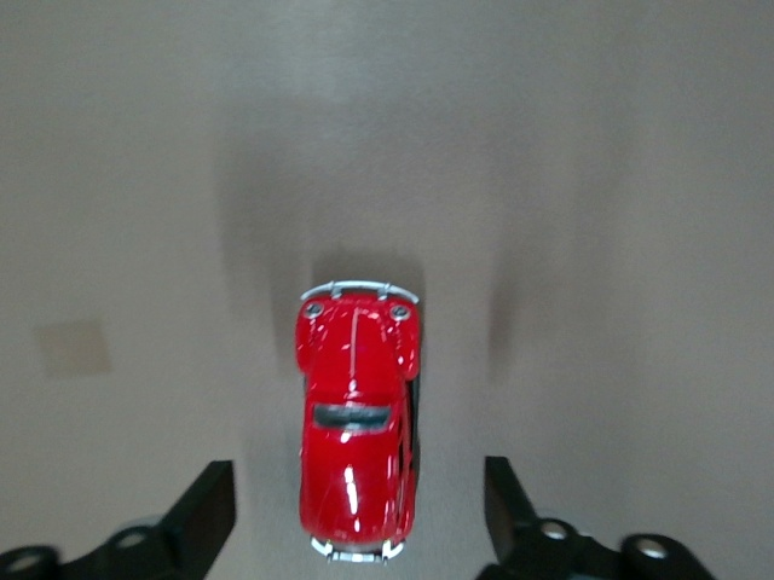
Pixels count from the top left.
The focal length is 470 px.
Question: From the wrist camera view, how far is the toy at pixel [356, 326] from the fingertips?
Answer: 0.052 m.

